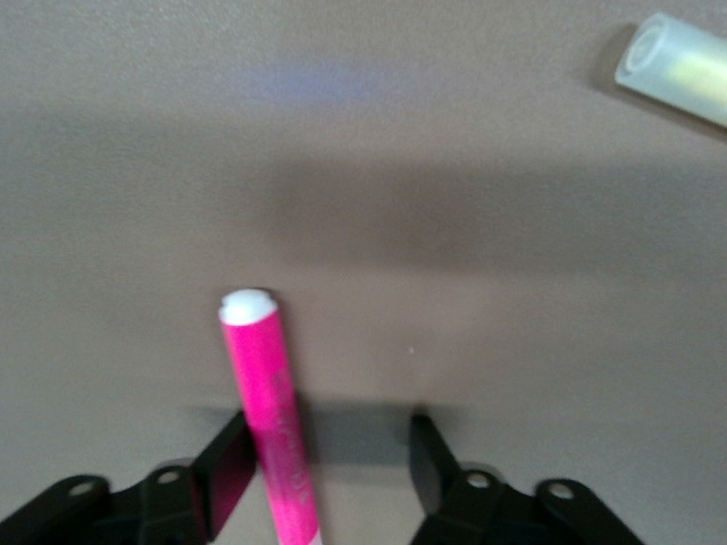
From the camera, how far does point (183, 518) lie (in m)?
0.09

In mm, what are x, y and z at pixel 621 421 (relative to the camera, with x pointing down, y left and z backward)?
(47, -82, -140)

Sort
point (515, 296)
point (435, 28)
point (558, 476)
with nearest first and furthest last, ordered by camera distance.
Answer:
1. point (435, 28)
2. point (515, 296)
3. point (558, 476)

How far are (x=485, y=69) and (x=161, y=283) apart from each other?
106 mm

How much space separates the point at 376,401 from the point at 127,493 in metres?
0.07

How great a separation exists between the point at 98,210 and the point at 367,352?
0.285 feet

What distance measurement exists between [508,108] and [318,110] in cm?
4.7

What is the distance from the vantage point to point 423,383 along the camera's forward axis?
138 millimetres

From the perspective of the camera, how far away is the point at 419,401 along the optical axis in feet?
0.46

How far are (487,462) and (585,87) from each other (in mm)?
117

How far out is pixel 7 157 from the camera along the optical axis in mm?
118

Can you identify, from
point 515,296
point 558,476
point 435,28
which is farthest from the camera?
point 558,476

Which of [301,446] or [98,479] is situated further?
[301,446]

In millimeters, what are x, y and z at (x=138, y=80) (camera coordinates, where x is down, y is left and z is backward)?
(-49, 57, -109)

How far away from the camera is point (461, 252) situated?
12.2 cm

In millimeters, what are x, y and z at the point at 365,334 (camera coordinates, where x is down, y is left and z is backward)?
(18, 0, -132)

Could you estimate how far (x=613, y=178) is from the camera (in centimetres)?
11.3

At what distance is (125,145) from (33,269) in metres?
0.05

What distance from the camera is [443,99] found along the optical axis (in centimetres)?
10.8

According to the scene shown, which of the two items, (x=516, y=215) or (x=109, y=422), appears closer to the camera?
(x=516, y=215)

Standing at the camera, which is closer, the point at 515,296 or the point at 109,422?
the point at 515,296

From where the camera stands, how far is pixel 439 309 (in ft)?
0.42

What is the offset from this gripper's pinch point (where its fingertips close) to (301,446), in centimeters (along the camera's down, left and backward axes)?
(-0.3, 1.1, 1.9)

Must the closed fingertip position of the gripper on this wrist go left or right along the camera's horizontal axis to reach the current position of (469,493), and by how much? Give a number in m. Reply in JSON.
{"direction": "right", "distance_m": 0.036}

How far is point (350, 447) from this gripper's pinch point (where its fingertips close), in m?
0.02

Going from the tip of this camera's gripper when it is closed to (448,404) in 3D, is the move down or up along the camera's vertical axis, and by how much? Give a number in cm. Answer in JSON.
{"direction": "up", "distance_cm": 1.8}

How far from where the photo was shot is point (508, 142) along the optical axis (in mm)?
111
